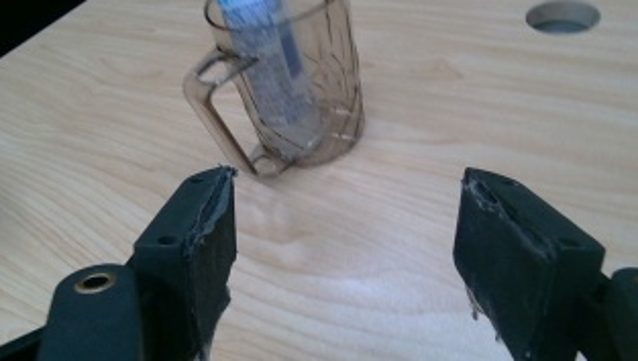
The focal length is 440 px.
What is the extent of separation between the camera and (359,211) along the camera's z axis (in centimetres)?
25.0

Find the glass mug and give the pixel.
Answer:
[288, 72]

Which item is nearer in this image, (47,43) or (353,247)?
(353,247)

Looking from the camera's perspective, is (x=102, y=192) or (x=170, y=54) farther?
(x=170, y=54)

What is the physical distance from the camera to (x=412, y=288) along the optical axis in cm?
21.3

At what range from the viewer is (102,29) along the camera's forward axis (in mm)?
494

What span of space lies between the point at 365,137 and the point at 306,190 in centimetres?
5.5

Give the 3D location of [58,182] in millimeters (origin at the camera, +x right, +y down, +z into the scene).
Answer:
(-195, 2, 324)

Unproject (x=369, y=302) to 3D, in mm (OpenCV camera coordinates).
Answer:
(24, 59, 212)

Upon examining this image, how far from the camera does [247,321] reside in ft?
0.72

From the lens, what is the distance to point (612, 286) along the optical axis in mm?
68

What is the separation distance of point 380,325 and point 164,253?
6.04 inches

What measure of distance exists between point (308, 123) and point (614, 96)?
18.6cm

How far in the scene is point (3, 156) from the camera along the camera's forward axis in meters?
0.36

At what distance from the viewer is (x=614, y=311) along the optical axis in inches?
2.59

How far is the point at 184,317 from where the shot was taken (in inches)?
2.89

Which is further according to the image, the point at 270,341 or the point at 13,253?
the point at 13,253

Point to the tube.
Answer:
[251,11]

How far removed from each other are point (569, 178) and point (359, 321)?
136mm
